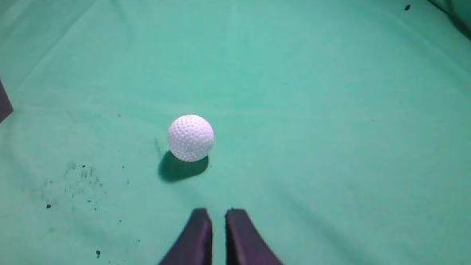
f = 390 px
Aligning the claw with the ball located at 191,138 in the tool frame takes 1.6 centimetres to the left and 7.1 centimetres down.
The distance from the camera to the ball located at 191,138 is 31.9 centimetres.
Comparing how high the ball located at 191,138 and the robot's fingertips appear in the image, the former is higher.
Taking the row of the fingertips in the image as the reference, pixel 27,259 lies below it.
